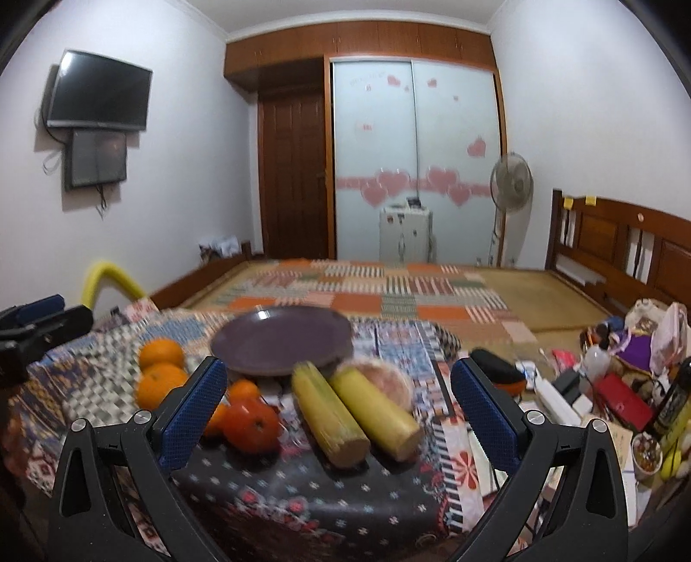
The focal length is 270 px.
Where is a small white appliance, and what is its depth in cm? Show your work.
Location: (404, 227)
Edge pixels: (379, 234), (431, 235)
Span in the image = √((431 - 379)² + (235 - 234)²) = 52 px
True span ≈ 37.2 cm
Depth = focal length · true span / span in the image = 270 · 37.2 / 52 = 193.2 cm
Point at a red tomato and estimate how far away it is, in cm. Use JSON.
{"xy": [250, 422], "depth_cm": 17.6}
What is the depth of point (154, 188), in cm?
136.6
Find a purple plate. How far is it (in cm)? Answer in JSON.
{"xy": [262, 342], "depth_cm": 35.7}
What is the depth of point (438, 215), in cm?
207.9
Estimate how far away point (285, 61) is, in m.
1.74
